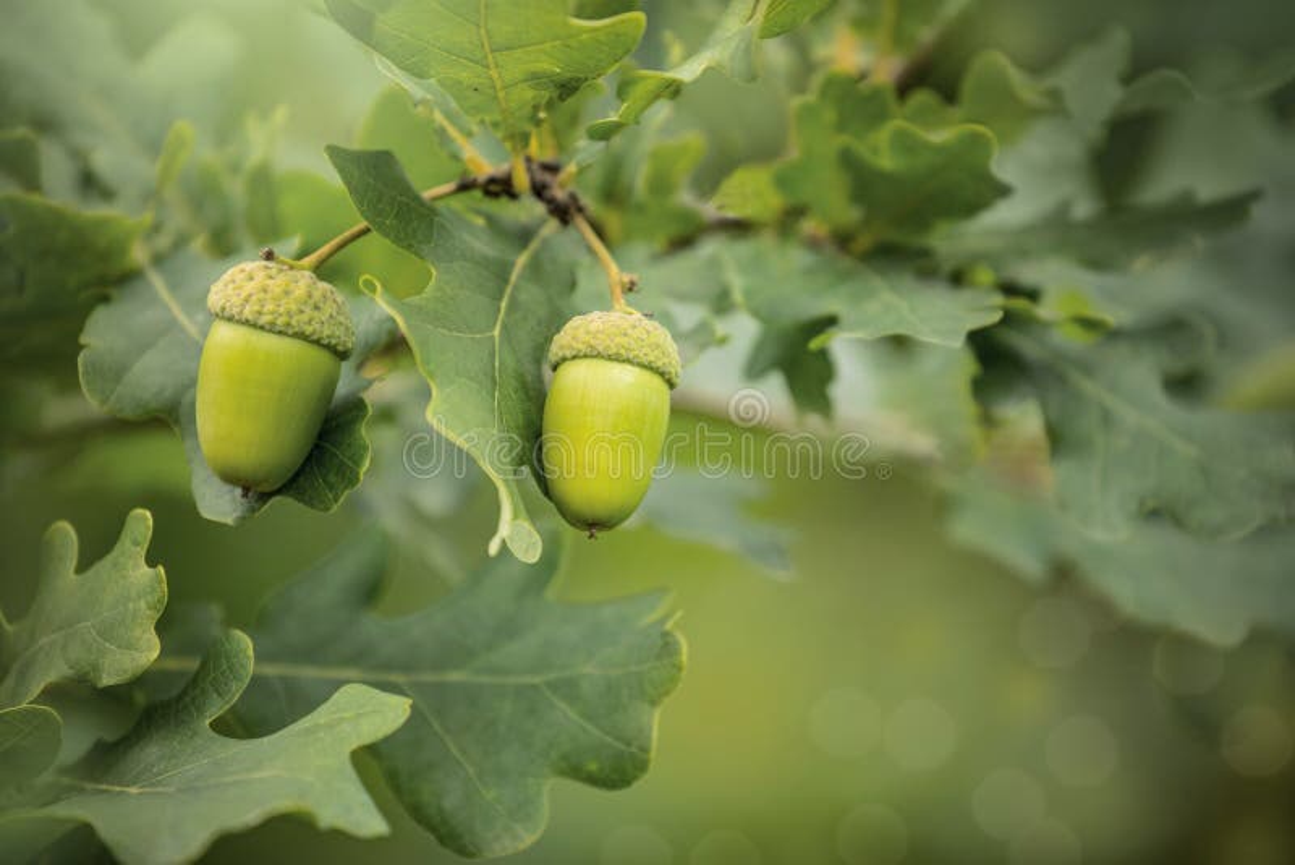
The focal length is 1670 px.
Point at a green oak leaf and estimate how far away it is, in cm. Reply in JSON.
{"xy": [471, 326], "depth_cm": 19.7}
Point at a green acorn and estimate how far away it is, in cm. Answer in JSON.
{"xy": [267, 371], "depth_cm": 19.9}
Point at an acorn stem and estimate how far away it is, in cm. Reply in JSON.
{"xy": [366, 229], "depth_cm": 20.6}
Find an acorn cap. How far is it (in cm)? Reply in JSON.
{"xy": [284, 303], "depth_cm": 20.1}
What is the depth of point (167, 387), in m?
0.220
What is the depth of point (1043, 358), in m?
0.270
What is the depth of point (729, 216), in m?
0.265
